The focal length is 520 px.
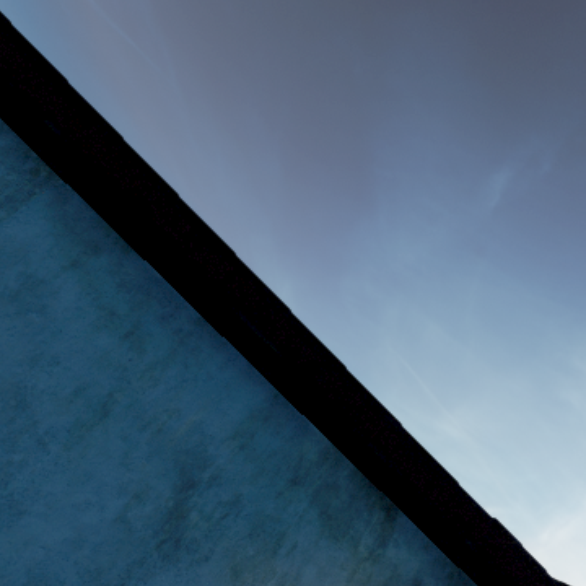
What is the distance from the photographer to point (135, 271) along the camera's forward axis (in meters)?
2.12

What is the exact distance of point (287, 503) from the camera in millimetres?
2217

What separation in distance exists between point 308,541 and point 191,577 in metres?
0.48

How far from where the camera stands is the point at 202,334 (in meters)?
2.18

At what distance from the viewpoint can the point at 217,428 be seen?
2.15 meters

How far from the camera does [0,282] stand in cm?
195

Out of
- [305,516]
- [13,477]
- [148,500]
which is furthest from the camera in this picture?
[305,516]

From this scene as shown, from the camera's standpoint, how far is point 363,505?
2.34 meters

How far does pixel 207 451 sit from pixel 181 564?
1.32 ft

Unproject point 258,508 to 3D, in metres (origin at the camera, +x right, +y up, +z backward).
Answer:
(-0.13, -0.87, -2.17)

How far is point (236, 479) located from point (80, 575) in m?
0.60

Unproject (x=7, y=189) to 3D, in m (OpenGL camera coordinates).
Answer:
(-1.04, 0.38, -1.99)

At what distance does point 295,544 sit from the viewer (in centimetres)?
221

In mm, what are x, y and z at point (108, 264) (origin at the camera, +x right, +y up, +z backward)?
(-703, 115, -2083)

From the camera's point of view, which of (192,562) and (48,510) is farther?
(192,562)

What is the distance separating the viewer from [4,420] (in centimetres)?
190

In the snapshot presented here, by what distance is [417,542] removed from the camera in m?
2.41

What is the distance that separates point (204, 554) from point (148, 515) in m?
0.27

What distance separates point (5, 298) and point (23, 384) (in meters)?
0.31

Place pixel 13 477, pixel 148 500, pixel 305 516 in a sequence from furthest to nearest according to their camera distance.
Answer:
pixel 305 516 > pixel 148 500 > pixel 13 477

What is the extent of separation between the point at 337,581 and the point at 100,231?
1740mm

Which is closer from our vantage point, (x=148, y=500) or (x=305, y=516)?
(x=148, y=500)

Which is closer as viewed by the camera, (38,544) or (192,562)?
(38,544)
